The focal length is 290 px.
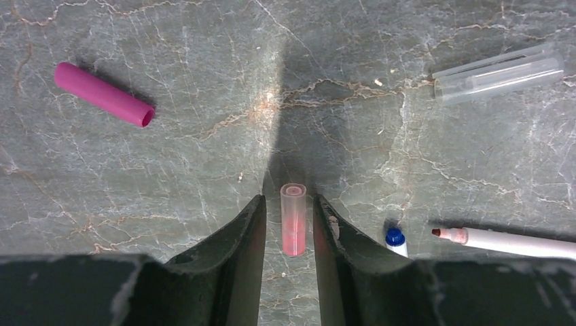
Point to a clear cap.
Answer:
(499,72)

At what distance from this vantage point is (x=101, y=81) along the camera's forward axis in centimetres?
13.2

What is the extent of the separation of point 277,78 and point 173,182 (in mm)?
81

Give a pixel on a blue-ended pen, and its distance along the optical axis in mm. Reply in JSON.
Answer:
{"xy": [395, 239], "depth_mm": 148}

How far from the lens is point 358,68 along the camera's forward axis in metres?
0.120

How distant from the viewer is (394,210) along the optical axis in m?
0.148

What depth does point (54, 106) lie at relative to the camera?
14.7 cm

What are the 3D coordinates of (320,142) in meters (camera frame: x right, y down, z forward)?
(0.013, -0.010, 0.137)

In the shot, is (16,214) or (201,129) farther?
(16,214)

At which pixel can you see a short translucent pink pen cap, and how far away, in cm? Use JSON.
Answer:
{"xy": [293, 217], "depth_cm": 14.6}

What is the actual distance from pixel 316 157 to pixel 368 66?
1.83 inches

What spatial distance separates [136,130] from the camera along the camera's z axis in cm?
14.7

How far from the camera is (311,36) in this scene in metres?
0.116

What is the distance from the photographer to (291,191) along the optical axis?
14.5 centimetres

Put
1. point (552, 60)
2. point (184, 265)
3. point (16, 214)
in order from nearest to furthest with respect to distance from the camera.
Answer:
point (184, 265), point (552, 60), point (16, 214)

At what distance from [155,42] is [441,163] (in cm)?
13.8

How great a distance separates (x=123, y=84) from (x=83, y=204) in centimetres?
8.7

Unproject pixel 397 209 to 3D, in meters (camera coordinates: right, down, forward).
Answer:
(0.053, 0.023, 0.148)

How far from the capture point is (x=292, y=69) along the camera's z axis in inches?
4.86

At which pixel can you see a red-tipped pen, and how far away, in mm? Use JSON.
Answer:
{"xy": [503, 242], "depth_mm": 140}

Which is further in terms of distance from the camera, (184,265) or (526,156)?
(526,156)

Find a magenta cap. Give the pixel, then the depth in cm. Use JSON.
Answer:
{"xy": [103, 94], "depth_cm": 13.1}
